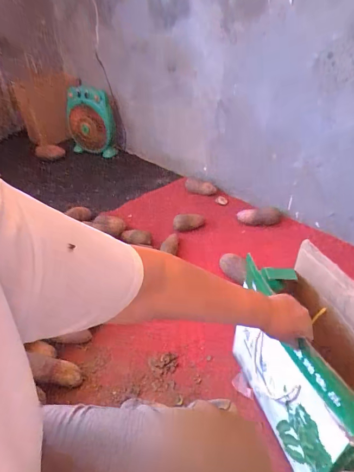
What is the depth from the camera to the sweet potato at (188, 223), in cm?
138.1
